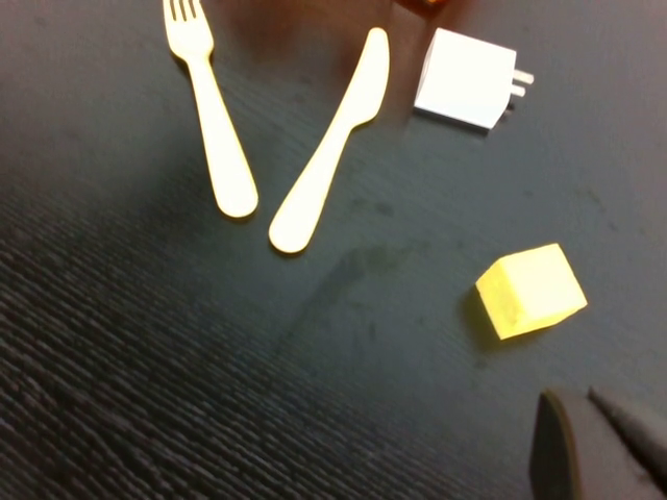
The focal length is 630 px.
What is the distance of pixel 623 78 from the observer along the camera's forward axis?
444 millimetres

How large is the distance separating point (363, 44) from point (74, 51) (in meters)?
0.178

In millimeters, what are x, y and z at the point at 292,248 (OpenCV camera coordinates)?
(-21, -9, 346)

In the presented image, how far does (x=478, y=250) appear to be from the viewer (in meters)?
0.368

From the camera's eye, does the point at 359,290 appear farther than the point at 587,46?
No

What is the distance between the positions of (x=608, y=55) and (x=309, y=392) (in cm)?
32.4

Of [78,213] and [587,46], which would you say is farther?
[587,46]

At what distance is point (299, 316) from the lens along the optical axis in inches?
13.12

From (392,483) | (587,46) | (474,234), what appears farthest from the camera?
(587,46)

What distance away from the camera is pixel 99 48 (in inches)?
14.94

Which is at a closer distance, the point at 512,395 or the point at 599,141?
the point at 512,395

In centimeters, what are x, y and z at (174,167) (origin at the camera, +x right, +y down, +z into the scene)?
(-8.8, -5.5, 35.6)

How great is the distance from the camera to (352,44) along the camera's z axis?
0.415m

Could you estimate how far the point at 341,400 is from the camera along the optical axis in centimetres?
31.9

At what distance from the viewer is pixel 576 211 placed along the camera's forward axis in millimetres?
391

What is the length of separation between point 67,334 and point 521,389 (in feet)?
0.765

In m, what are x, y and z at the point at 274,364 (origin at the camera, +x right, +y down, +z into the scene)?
(-0.029, 0.051, 0.321)

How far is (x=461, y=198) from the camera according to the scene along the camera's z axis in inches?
15.00

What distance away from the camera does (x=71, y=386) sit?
30.0 centimetres

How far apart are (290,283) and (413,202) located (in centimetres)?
9.2

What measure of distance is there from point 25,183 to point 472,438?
10.54 inches

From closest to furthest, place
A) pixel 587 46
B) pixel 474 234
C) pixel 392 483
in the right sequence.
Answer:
1. pixel 392 483
2. pixel 474 234
3. pixel 587 46

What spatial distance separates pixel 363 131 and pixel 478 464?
0.663ft
